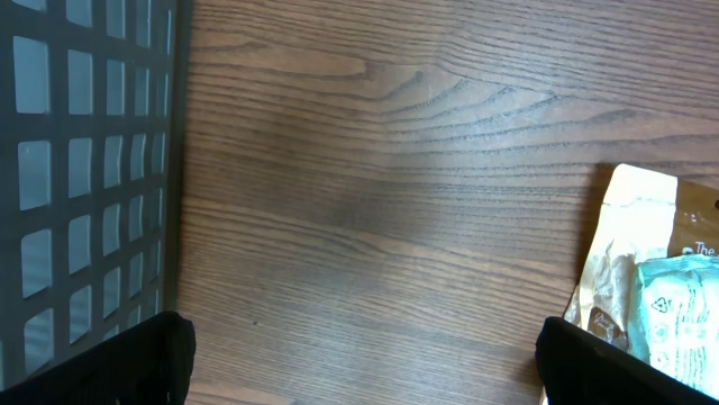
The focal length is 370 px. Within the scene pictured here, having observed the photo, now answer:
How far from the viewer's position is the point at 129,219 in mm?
211

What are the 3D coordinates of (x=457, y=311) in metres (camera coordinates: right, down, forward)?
(0.077, 0.085, 0.288)

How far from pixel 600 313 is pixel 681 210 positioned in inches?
3.47

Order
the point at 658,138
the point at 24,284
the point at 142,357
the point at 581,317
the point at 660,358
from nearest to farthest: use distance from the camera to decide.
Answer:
1. the point at 142,357
2. the point at 24,284
3. the point at 660,358
4. the point at 658,138
5. the point at 581,317

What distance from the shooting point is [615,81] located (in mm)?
245

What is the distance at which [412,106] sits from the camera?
261mm

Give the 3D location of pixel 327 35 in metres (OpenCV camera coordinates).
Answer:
(-0.024, -0.119, 0.257)

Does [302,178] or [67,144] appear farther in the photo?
[302,178]

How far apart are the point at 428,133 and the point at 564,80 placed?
0.322 ft

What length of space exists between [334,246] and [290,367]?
116mm

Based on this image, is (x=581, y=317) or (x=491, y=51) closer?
(x=491, y=51)

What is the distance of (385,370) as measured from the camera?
1.000ft

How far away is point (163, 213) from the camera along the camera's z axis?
0.256 m

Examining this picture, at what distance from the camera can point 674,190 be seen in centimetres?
24.2

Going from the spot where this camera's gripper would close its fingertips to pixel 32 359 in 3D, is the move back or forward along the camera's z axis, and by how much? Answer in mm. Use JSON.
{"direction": "forward", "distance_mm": 55}

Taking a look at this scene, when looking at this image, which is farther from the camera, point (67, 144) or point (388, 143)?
point (388, 143)

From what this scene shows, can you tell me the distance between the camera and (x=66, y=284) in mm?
164

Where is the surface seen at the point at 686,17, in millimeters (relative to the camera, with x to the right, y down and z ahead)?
(211, -120, 234)

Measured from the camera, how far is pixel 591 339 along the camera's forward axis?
0.078m

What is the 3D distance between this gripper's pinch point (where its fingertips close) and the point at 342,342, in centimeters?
22.4

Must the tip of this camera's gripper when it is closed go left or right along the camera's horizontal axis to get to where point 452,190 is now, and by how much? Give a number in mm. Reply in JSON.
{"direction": "right", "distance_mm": 69}

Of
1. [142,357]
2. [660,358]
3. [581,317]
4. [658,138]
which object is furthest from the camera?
[581,317]

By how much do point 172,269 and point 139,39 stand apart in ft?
0.566

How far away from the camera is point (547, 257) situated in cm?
27.3

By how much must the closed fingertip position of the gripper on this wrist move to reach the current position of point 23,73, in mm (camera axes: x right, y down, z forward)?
(-120, -80, 34)

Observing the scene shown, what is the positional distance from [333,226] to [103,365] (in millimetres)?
219

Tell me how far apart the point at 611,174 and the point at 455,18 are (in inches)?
6.13
